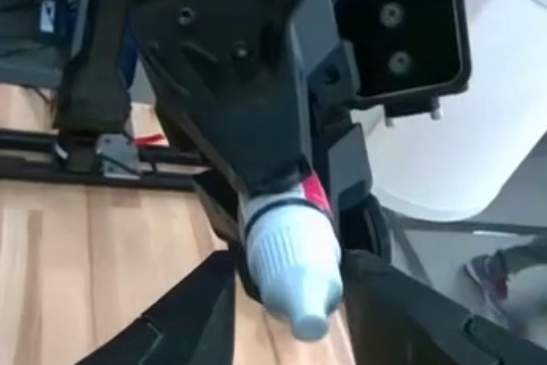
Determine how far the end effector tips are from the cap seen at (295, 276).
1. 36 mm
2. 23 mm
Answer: 2.
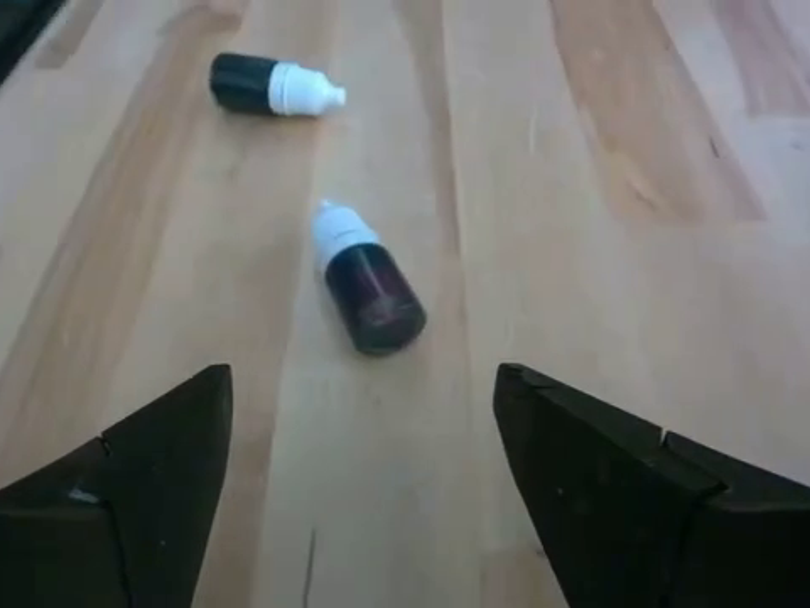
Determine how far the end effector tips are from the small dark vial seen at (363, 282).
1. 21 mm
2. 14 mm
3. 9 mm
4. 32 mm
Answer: 4.
